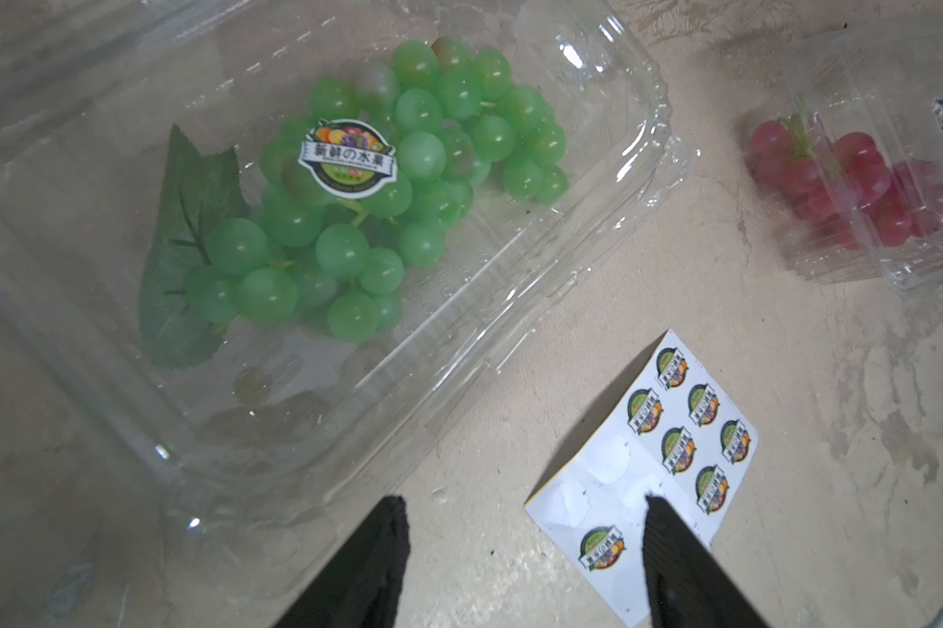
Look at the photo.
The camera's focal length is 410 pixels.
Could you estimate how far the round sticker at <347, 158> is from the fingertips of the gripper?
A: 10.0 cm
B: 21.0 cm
A
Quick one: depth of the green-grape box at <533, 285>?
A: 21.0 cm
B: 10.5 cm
A
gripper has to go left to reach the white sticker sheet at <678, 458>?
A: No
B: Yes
A
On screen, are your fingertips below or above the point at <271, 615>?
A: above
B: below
A
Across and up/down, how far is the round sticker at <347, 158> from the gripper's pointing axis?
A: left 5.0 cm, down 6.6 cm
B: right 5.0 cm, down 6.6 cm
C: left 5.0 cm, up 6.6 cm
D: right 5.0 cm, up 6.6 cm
C
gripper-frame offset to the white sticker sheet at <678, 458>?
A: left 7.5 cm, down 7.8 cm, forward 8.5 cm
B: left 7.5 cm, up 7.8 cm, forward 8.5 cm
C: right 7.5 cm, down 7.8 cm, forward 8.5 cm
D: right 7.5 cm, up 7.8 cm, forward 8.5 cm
C
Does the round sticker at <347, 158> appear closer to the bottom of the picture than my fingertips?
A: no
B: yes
A
